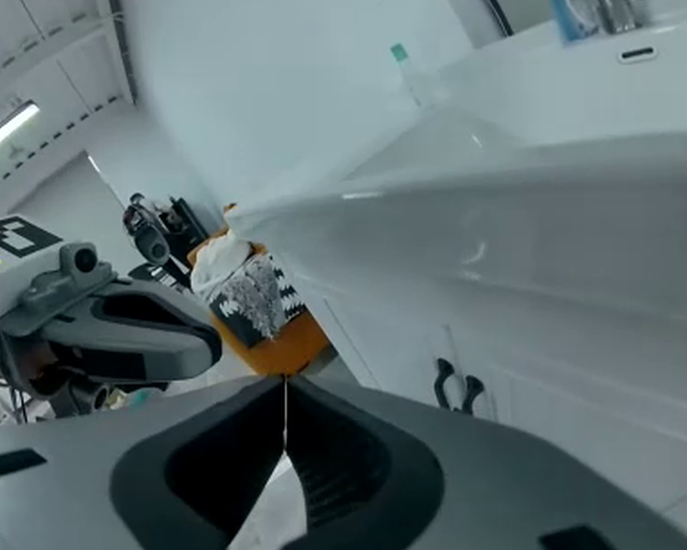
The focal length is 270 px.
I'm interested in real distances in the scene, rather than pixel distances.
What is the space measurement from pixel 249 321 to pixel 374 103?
0.719m

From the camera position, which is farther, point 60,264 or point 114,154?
point 114,154

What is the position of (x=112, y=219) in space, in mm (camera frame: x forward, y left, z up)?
(2912, 3197, 719)

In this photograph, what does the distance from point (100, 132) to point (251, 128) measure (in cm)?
333.8

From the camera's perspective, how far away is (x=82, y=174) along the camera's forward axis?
2538 mm

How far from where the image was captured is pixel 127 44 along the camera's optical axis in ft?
4.970

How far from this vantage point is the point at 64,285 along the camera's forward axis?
0.124 metres

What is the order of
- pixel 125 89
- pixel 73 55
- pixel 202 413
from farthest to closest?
1. pixel 125 89
2. pixel 73 55
3. pixel 202 413

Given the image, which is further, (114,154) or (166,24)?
(114,154)

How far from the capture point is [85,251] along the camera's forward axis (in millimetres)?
144

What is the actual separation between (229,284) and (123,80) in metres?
3.324

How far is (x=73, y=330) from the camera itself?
0.110m

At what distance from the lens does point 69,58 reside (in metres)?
1.242

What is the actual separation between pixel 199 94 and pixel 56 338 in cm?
177.4

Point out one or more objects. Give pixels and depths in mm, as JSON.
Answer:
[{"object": "orange basket", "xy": [285, 354], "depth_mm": 888}]

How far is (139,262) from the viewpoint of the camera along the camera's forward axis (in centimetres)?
322.0

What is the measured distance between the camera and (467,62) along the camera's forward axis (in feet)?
1.289

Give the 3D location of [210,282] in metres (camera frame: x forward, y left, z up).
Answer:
(1.476, 0.776, -0.056)
